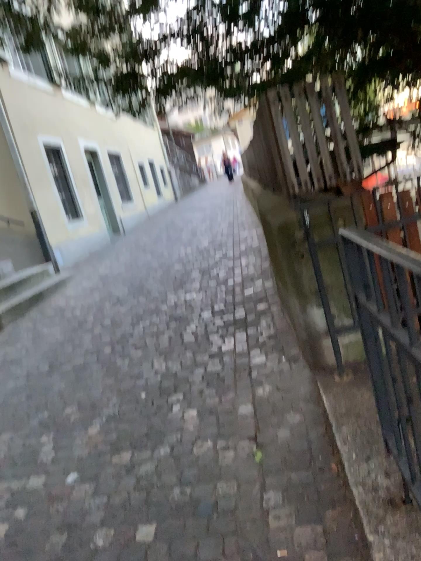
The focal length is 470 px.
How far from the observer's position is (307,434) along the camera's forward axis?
86.3 inches

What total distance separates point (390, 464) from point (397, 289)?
0.72m

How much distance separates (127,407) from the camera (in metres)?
2.85

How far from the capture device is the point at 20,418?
296 cm

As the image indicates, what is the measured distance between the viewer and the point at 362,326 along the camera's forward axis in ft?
4.43

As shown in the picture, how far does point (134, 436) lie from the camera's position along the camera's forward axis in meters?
2.52

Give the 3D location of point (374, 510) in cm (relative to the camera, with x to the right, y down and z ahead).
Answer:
(53, 76, 150)

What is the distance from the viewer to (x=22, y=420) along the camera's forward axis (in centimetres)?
293

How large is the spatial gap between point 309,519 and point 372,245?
1.18 meters

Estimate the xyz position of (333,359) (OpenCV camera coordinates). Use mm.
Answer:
(678, 465, 2559)

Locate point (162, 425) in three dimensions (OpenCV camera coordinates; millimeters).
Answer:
(-257, 824, 2555)

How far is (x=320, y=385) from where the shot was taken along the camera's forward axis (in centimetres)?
253

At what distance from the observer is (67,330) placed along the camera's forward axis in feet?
13.8

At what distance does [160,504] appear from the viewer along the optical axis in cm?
196

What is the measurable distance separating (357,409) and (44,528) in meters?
1.49

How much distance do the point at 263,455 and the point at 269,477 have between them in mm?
140
